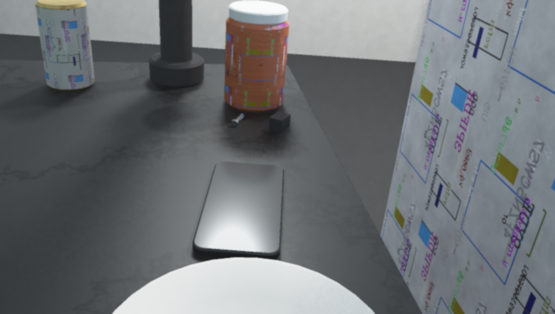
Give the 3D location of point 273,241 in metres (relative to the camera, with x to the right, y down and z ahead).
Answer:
(-0.004, 0.074, 0.450)

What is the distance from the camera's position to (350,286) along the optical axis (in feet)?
1.37

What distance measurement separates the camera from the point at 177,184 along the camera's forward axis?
1.764 feet

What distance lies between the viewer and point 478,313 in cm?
76.7

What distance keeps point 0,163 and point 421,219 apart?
0.70 m

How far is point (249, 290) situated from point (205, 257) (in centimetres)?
6.5

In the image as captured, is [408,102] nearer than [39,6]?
No

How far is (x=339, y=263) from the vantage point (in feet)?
1.45

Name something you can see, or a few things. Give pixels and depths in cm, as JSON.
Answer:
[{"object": "block", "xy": [279, 122], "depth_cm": 66.1}, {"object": "jar", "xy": [255, 55], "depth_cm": 67.5}, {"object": "phone", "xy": [241, 212], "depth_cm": 48.6}, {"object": "can", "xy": [65, 44], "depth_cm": 70.4}]

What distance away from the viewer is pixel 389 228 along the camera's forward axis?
1102mm

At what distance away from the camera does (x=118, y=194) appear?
1.681 feet

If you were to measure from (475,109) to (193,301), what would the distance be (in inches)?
22.04

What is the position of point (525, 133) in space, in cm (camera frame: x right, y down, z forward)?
(31.6, -3.0, 65.5)

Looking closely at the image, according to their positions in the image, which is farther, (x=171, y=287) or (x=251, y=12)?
(x=251, y=12)

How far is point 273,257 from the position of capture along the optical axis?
0.44m

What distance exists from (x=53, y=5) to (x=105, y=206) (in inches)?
13.29

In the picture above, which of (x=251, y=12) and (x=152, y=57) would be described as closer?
(x=251, y=12)

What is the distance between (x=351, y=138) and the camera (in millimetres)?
2140
